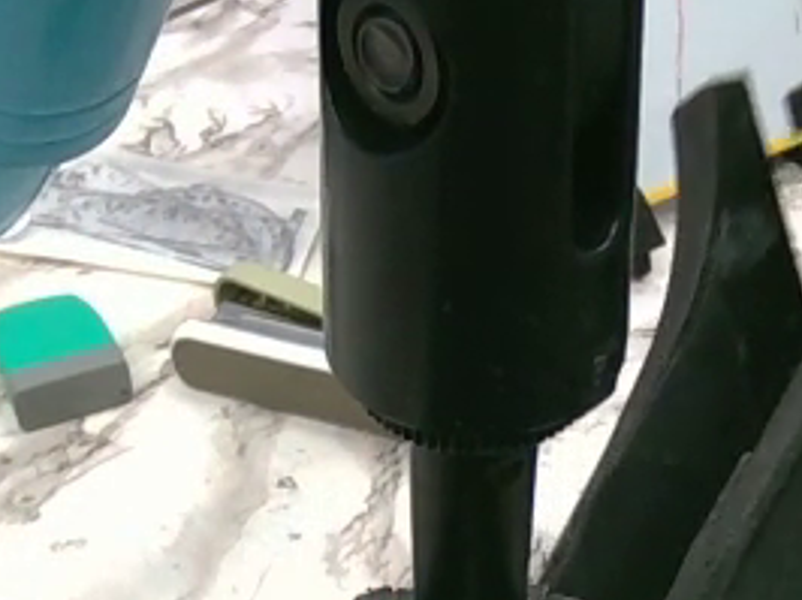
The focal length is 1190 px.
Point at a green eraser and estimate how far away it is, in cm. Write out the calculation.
Location: (52, 345)
Edges: (1, 376), (113, 340)
Size in pixels = sqrt((113 - 1)^2 + (376 - 340)^2) = 118 px
Physical size ≈ 4.2 cm
Depth = focal length * physical size / size in pixels = 1190 * 4.2 / 118 = 42.4 cm
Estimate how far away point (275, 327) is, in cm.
45.8
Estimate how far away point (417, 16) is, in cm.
7.3
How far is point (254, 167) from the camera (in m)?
0.57
